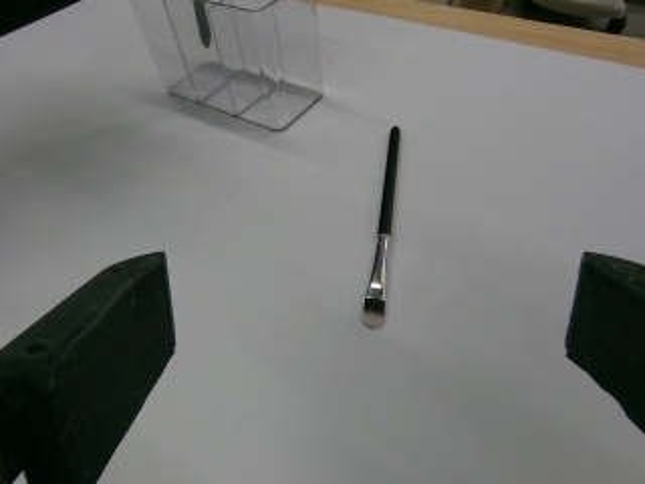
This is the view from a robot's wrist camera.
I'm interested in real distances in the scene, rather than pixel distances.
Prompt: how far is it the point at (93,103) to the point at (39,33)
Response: 0.19 m.

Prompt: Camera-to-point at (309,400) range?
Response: 0.19 m.

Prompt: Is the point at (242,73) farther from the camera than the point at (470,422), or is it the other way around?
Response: The point at (242,73).

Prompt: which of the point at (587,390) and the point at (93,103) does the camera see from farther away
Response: The point at (93,103).

